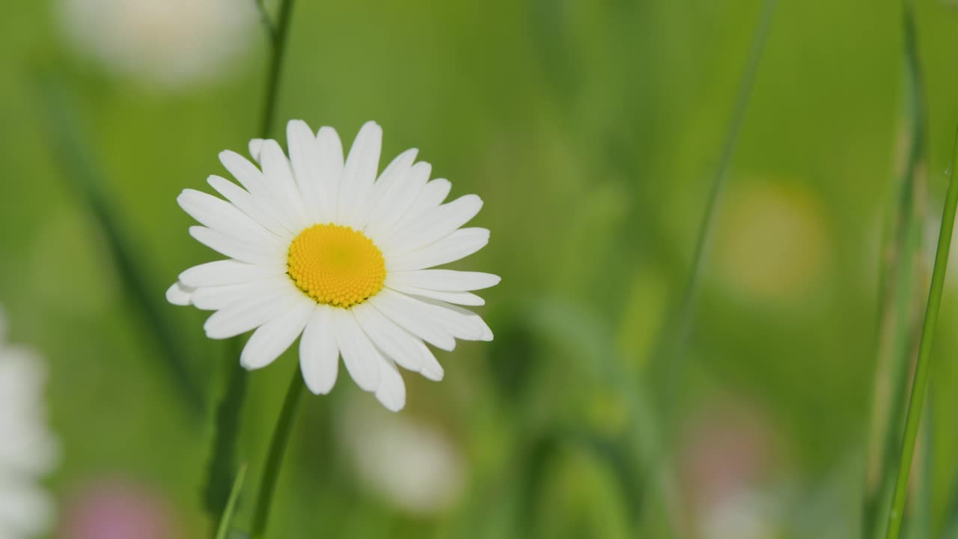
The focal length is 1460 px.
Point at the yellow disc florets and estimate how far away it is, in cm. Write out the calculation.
Location: (336, 265)
Edge pixels: (290, 249), (384, 280)
Apparent size = sqrt((384 - 290)**2 + (280 - 249)**2) = 99 px
True size ~ 1.3 cm
Distance = focal length * true size / apparent size = 1460 * 1.3 / 99 = 19.2 cm
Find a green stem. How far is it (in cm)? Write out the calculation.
Location: (277, 456)
Edge pixels: (254, 538), (298, 367)
Apparent size = sqrt((298 - 254)**2 + (538 - 367)**2) = 177 px
True size ~ 2.2 cm
Distance = focal length * true size / apparent size = 1460 * 2.2 / 177 = 18.1 cm
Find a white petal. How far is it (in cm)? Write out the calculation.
Location: (443, 278)
Edge pixels: (388, 278), (500, 278)
Apparent size = 500 - 388 = 112 px
True size ~ 1.4 cm
Distance = focal length * true size / apparent size = 1460 * 1.4 / 112 = 18.2 cm
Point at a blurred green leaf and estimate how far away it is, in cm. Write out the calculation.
Location: (113, 231)
Edge pixels: (41, 75), (199, 415)
Apparent size = sqrt((199 - 41)**2 + (415 - 75)**2) = 375 px
True size ~ 6.8 cm
Distance = focal length * true size / apparent size = 1460 * 6.8 / 375 = 26.5 cm
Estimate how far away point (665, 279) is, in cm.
32.8
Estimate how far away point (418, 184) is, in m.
0.196
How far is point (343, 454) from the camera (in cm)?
35.5
